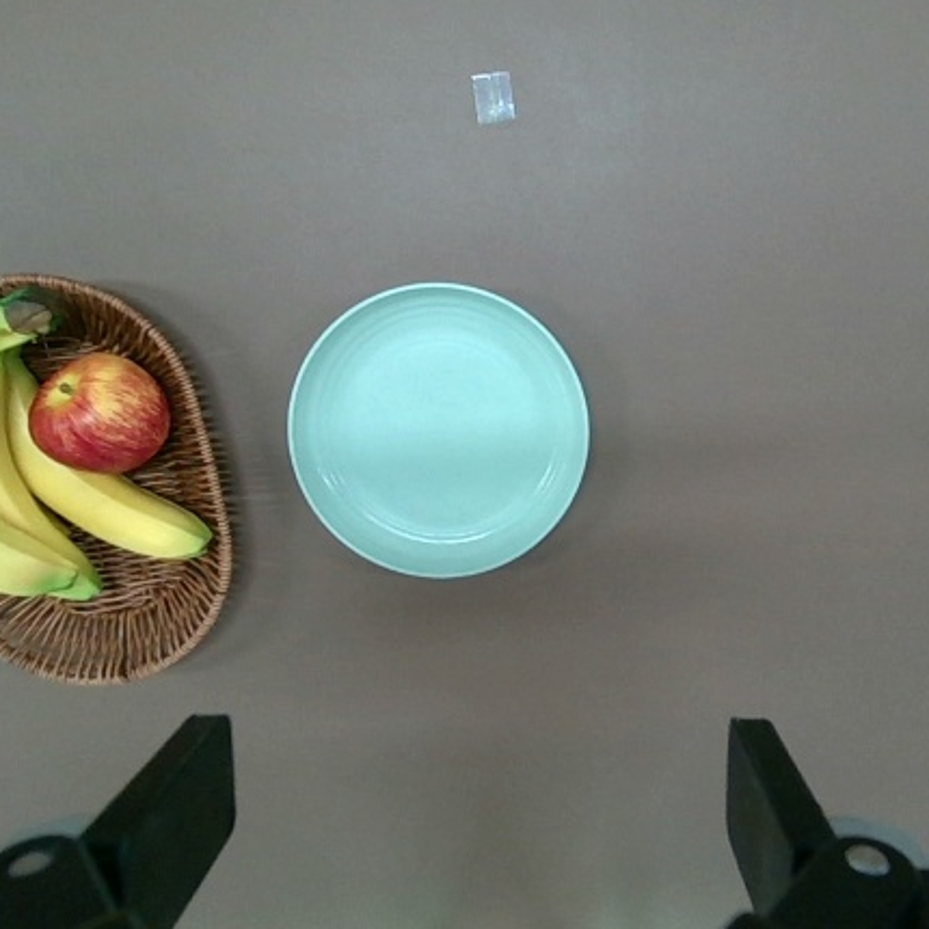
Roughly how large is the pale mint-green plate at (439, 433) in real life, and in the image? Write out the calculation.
True size ≈ 19.6 cm
Edge pixels: (290, 431), (588, 431)
Apparent size = 588 - 290 = 298 px
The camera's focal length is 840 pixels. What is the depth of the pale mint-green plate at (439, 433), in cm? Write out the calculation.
Depth = focal length · true size / apparent size = 840 · 19.6 / 298 = 55.2 cm
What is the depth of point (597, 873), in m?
0.640
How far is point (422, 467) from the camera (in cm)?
57.5
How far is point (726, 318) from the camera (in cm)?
56.3
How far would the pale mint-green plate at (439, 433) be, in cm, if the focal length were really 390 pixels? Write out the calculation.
Depth = focal length · true size / apparent size = 390 · 19.6 / 298 = 25.7 cm
